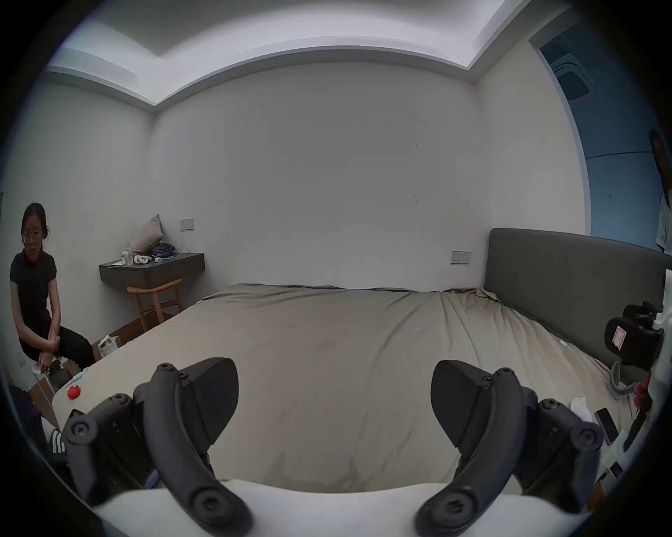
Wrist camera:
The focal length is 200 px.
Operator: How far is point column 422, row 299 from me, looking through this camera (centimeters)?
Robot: roughly 117.4 cm
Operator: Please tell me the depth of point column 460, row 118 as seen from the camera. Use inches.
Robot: roughly 41.4 in
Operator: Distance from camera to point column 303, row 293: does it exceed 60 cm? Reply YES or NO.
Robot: YES
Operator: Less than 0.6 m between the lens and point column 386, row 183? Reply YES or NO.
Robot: NO
